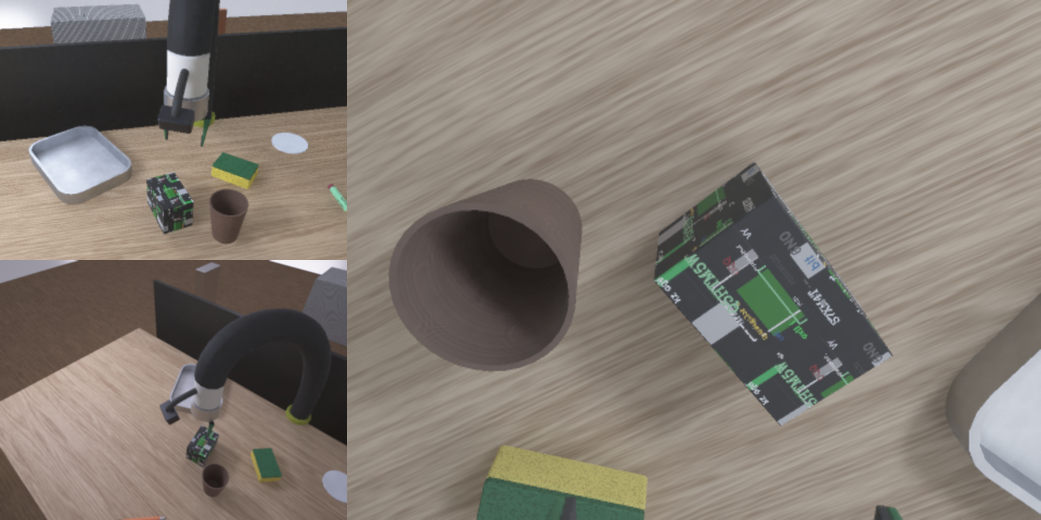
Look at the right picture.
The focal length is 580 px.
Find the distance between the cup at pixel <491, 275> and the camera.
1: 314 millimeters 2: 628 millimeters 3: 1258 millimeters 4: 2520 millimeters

1

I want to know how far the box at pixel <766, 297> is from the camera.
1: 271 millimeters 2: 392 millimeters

1

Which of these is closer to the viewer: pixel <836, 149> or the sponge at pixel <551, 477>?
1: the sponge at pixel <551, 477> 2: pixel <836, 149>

2

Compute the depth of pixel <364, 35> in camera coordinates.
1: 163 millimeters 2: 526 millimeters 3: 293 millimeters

3

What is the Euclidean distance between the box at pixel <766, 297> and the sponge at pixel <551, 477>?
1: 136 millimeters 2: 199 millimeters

2

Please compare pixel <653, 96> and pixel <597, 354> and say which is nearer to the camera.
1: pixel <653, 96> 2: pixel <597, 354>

1

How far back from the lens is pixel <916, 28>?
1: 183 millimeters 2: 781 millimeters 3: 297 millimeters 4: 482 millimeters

3

